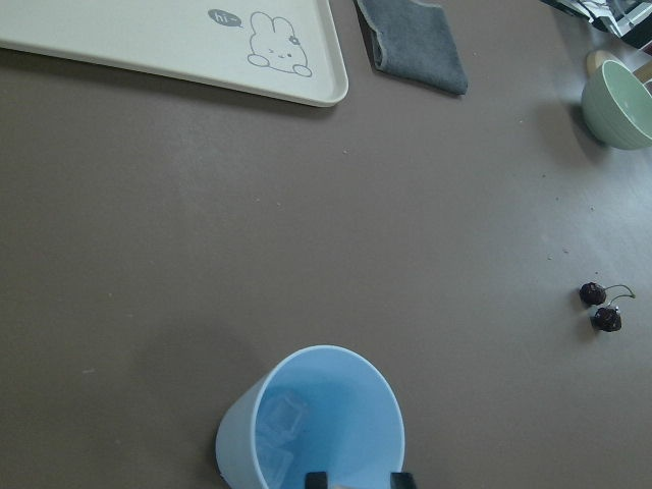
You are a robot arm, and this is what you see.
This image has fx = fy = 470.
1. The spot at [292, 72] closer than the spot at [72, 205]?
no
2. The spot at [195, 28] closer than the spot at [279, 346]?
no
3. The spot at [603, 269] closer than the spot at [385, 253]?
no
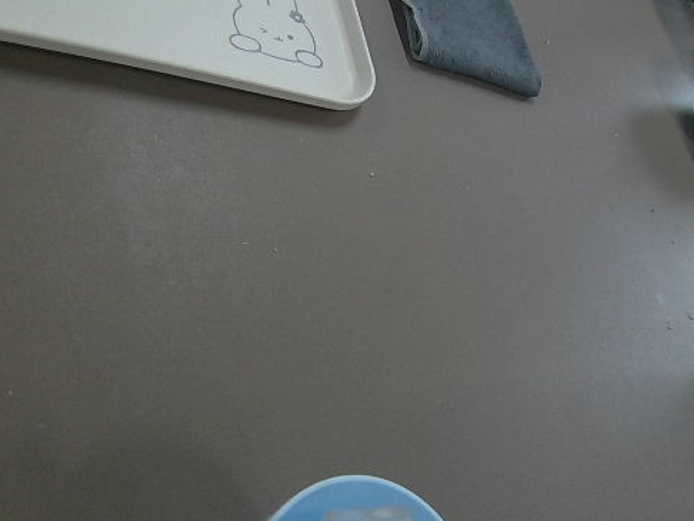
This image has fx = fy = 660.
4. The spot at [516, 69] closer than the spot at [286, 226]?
no
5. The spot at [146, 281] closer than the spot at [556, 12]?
yes
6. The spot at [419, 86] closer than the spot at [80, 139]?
no
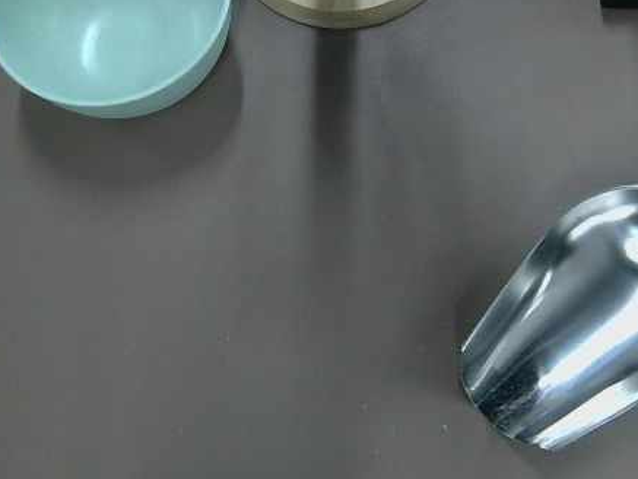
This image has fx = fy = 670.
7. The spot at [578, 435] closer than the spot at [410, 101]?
yes
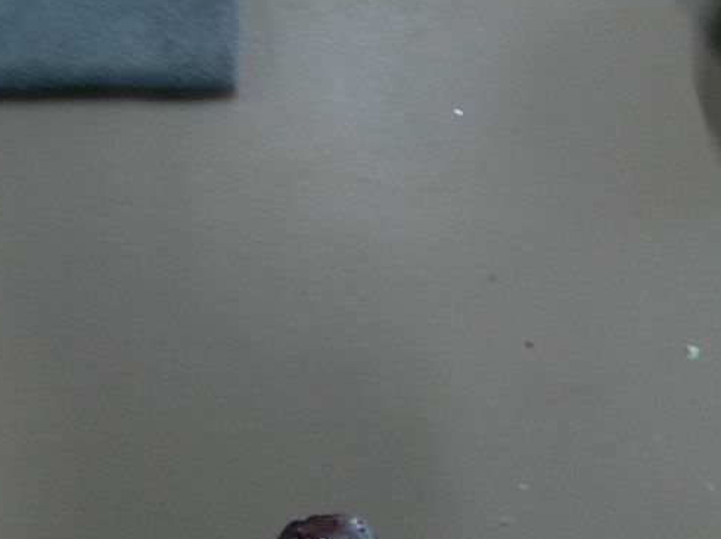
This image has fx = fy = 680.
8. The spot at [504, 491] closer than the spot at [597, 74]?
yes
